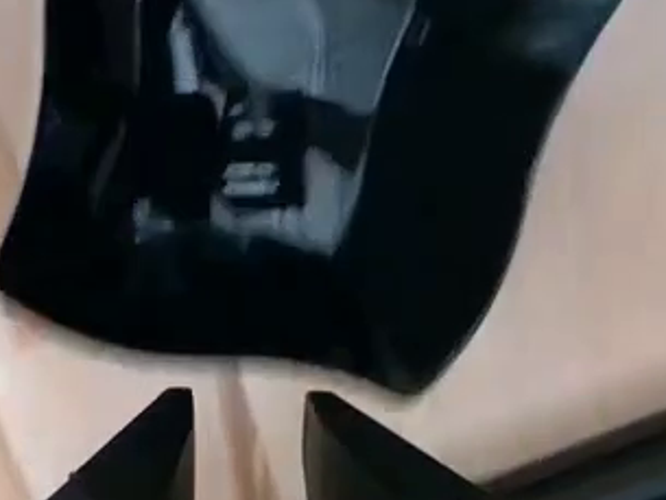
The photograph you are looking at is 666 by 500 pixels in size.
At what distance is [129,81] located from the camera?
0.139 metres

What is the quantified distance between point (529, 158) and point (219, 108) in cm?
7.5

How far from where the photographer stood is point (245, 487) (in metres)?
0.178

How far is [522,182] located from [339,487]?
4.37 inches

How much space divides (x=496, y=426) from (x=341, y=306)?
61 mm

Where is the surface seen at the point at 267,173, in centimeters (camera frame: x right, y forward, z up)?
(-1.5, 15.5, 1.6)

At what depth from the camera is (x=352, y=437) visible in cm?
8.8

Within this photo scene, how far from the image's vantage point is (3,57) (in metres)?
0.130

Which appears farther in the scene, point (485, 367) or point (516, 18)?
point (485, 367)

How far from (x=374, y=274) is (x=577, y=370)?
0.069 metres

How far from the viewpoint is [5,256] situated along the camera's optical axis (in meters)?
0.140

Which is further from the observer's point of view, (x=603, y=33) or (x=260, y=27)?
(x=603, y=33)

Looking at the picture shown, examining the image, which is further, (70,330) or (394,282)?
(394,282)

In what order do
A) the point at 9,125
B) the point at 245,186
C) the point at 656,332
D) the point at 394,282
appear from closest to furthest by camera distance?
the point at 9,125 → the point at 245,186 → the point at 394,282 → the point at 656,332

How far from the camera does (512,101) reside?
0.171 m

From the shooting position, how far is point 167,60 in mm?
141

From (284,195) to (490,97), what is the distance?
0.051 metres

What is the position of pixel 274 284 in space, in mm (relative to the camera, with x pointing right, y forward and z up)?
(-14, 163, -8)

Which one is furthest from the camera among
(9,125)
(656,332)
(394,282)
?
(656,332)

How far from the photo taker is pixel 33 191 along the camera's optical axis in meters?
0.138

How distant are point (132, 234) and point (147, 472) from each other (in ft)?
0.277

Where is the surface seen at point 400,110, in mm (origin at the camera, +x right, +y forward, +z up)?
(14, 162, 30)

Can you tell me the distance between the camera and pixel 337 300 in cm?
17.0
